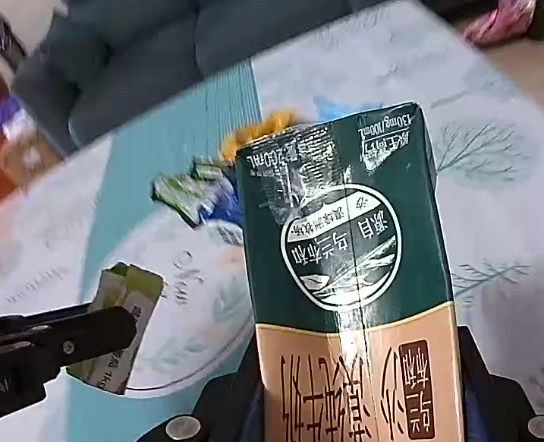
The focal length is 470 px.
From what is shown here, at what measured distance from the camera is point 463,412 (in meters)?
0.085

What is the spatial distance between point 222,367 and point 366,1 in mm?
1541

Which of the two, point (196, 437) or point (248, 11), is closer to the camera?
point (196, 437)

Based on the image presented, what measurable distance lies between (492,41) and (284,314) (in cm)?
171.5

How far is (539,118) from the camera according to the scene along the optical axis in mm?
333

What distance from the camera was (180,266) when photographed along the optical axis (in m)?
0.393

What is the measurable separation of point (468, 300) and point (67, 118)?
6.062 feet

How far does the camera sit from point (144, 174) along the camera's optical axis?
52.8 centimetres

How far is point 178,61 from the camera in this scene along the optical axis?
1.642 meters

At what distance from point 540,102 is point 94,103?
1612 millimetres

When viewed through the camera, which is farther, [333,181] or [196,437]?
[333,181]

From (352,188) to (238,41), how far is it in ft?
5.325

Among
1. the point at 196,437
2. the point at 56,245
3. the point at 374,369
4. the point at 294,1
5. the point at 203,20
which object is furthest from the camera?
the point at 203,20

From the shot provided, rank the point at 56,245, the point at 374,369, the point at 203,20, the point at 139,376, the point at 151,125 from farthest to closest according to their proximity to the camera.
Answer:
1. the point at 203,20
2. the point at 151,125
3. the point at 56,245
4. the point at 139,376
5. the point at 374,369

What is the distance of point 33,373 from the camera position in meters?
0.142

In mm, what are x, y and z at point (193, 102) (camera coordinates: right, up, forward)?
(-106, 154, 599)

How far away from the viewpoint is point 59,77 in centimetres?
178.1

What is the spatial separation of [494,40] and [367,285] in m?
1.863

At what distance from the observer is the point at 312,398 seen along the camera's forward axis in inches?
3.89

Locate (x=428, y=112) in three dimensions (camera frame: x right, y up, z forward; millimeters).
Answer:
(137, 98, 394)

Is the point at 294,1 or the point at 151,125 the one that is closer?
the point at 151,125

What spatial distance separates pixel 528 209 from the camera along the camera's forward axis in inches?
11.16

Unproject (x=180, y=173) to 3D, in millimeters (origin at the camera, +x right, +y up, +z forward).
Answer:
(-98, 50, 494)
